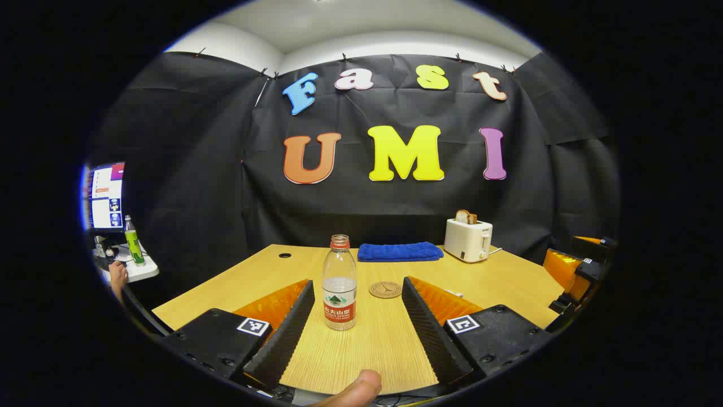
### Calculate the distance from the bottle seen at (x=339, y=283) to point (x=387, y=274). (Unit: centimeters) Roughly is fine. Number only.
31

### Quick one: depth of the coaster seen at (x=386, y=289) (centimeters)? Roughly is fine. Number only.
42

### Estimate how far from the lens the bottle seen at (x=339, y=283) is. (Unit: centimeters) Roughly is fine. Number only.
24

